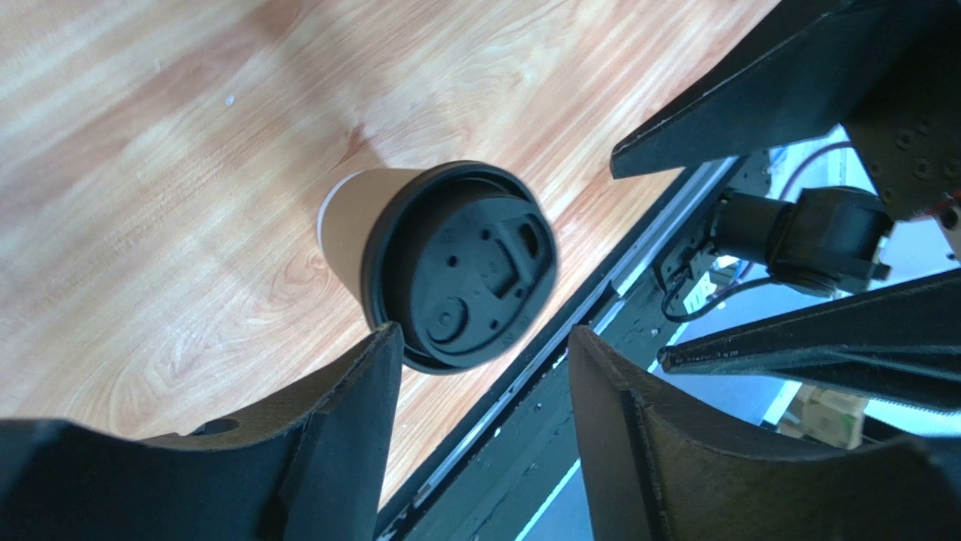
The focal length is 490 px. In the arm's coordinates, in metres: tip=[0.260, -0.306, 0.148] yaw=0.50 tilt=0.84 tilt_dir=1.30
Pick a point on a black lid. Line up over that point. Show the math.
Black lid: pixel (459, 267)
Where the gripper would land: (428, 304)
Error right in the image ≈ 0.013 m
Error up in the image ≈ 0.011 m
Image right, in the arm's axes = (cos(yaw), sin(yaw)) = (cos(0.50), sin(0.50)) = (0.878, 0.479)
Image up, in the arm's axes = (-sin(yaw), cos(yaw)) = (-0.479, 0.878)
Move = error right * image right + error up * image up = 0.013 * (0.878, 0.479) + 0.011 * (-0.479, 0.878) = (0.006, 0.016) m
New position = tip + move = (0.260, -0.306) + (0.006, 0.016) = (0.266, -0.290) m
Distance to move = sqrt(0.006^2 + 0.016^2) = 0.017 m
Already lined up (within 0.02 m)? 0.017 < 0.02, so yes
